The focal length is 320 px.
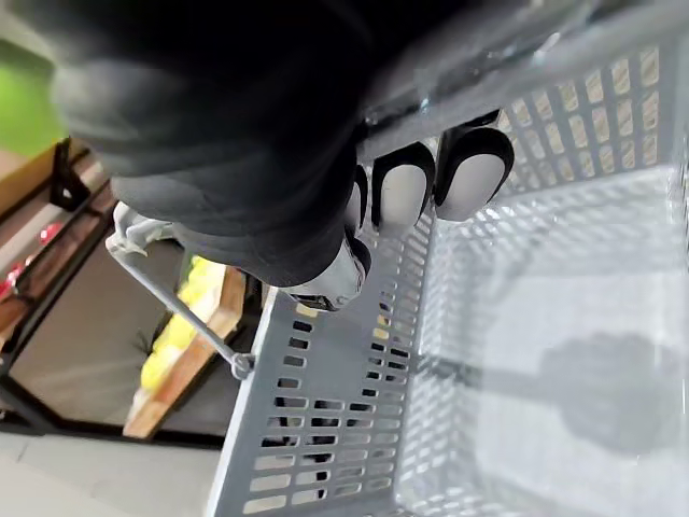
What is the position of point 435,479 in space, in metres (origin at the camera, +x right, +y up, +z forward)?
(0.086, -0.180, 0.278)

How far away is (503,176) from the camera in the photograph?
0.10 m

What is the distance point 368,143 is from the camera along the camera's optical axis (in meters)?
0.07

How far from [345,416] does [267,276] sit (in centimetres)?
20.4

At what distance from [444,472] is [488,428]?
0.05 meters

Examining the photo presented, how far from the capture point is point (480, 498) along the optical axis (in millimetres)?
253

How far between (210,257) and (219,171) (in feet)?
0.10

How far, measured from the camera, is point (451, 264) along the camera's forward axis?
0.33 metres

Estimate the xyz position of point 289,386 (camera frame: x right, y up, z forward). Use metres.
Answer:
(-0.032, -0.079, 0.221)

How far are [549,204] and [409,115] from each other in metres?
0.28

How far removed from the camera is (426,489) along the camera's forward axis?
27.7 cm

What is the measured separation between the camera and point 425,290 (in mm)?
332

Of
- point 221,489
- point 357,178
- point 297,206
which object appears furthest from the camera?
point 221,489

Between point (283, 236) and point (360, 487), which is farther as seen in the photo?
point (360, 487)

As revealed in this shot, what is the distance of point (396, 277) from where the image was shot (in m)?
0.30

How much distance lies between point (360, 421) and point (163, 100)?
273 mm

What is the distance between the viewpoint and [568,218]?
0.27 m

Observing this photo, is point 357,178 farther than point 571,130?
No

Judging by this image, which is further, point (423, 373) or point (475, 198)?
point (423, 373)

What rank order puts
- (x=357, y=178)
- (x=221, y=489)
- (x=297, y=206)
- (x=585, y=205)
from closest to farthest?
1. (x=297, y=206)
2. (x=357, y=178)
3. (x=221, y=489)
4. (x=585, y=205)

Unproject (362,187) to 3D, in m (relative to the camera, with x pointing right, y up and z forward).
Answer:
(0.008, 0.025, 0.097)

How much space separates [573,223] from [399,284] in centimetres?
15.0

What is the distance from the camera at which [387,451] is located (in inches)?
11.41
